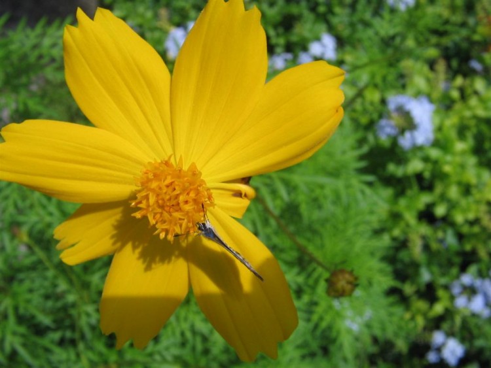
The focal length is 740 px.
- i wonder if the disc floret is wider than 3 cm
(yes/no)
- no
- Could a parallel gripper set to 3 cm close around the yellow petal at (241, 290)? (yes/no)
- yes
- Straight-line distance, the yellow petal at (241, 290) to the disc floret at (171, 197)?
- 2.2 cm
- Report the longest visible dimension of the yellow petal at (241, 290).
- 2.8 cm
- What's the camera depth reading for the yellow petal at (241, 290)?
- 13.0 cm
